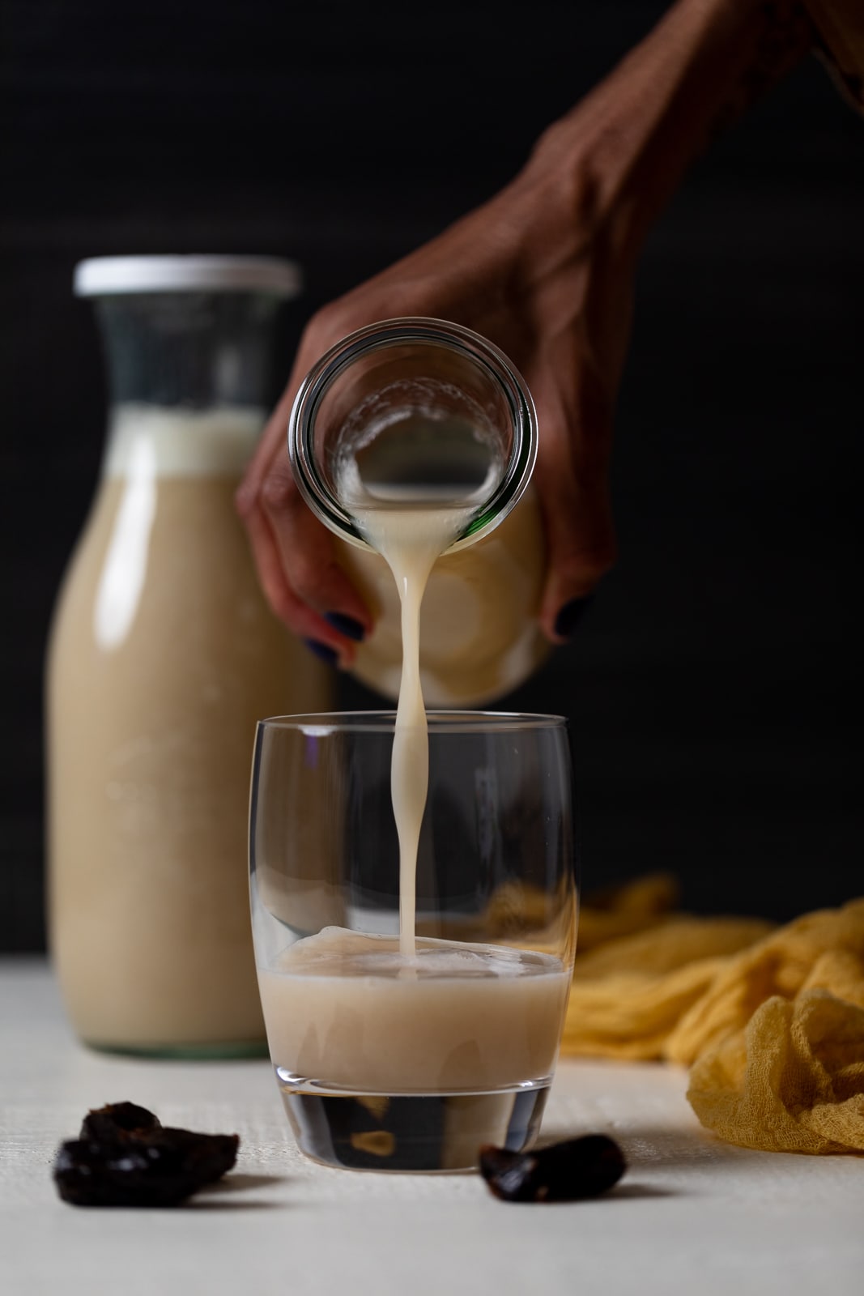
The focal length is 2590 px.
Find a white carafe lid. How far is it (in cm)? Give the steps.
Position in the image: (187, 276)
Edges: (75, 276), (300, 276)
Size in the image = 300 − 75 = 225 px
Physical size ≈ 6.9 cm
Distance = focal length × physical size / size in the image = 2590 × 6.9 / 225 = 79.4 cm
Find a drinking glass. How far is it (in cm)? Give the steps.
Position in the image: (449, 969)
Edges: (414, 1166), (433, 712)
Size in the image = √((433 − 414)² + (1166 − 712)²) = 454 px
Physical size ≈ 11.1 cm
Distance = focal length × physical size / size in the image = 2590 × 11.1 / 454 = 63.3 cm
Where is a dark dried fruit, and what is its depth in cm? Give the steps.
Position in the image: (138, 1160)
Edges: (54, 1164), (236, 1157)
Size in the image = √((236 − 54)² + (1164 − 1157)²) = 182 px
Physical size ≈ 4.3 cm
Distance = focal length × physical size / size in the image = 2590 × 4.3 / 182 = 61.2 cm
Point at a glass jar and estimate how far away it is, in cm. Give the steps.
Position in the image: (170, 665)
Edges: (151, 1047), (189, 257)
Size in the image = √((189 − 151)² + (1047 − 257)²) = 791 px
Physical size ≈ 24.2 cm
Distance = focal length × physical size / size in the image = 2590 × 24.2 / 791 = 79.2 cm
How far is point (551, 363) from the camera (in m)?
0.734
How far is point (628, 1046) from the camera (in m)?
0.788
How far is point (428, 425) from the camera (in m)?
0.694
